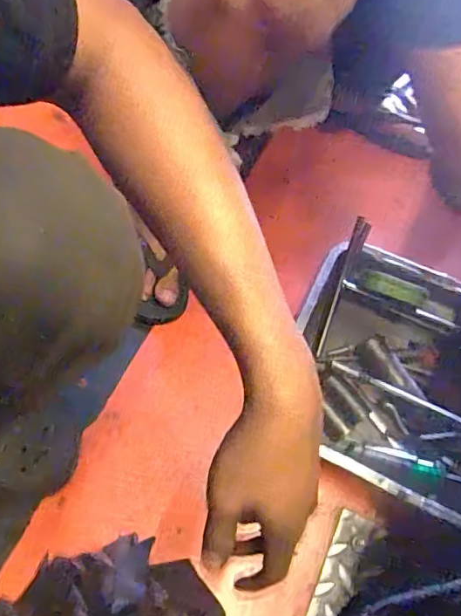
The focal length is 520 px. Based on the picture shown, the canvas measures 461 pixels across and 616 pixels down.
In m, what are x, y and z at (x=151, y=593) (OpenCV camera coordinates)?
(-0.081, 0.288, 0.507)

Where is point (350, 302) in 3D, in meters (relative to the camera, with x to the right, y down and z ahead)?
(0.162, -0.006, 0.706)

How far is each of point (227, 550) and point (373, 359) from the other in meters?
0.381

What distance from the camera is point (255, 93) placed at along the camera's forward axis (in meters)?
0.502

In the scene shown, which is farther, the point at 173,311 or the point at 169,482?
the point at 173,311

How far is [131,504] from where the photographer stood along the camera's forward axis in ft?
1.862

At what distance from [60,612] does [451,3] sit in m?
0.763

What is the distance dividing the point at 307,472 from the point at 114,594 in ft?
1.022

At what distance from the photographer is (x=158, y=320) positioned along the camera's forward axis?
2.184ft

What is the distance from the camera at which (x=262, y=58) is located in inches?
18.28

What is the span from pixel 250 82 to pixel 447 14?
0.284 metres

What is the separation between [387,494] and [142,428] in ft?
0.960

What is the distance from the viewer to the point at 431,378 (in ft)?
2.192

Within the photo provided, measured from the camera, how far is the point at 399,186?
835 millimetres

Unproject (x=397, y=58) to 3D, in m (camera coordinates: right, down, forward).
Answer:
(0.217, -0.325, 0.693)

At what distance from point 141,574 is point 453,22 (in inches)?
27.61

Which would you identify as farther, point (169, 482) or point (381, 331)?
point (381, 331)

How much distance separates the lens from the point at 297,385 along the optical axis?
0.299m

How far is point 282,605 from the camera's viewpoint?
1.726 feet

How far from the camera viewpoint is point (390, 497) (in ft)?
1.895

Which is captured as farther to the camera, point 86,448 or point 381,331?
point 381,331
